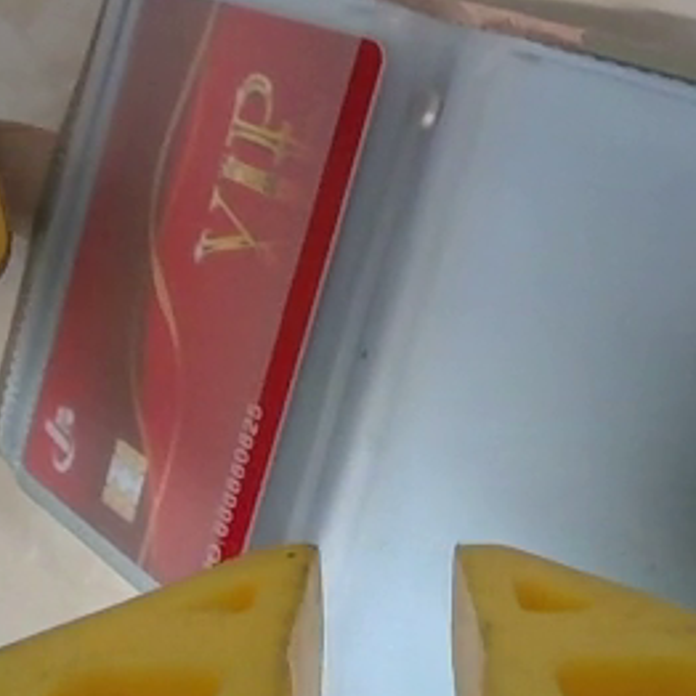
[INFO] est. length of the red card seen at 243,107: 8.5 centimeters
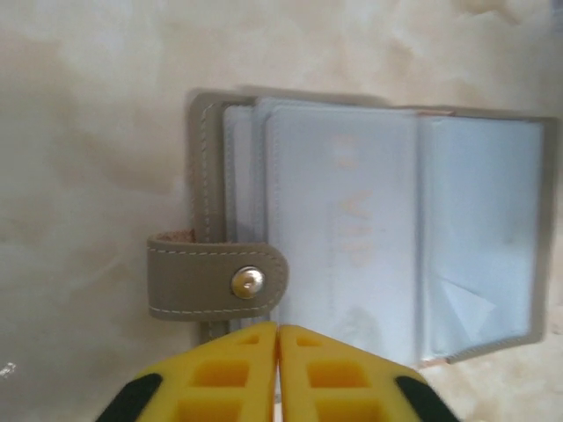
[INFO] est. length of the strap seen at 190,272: 3.9 centimeters
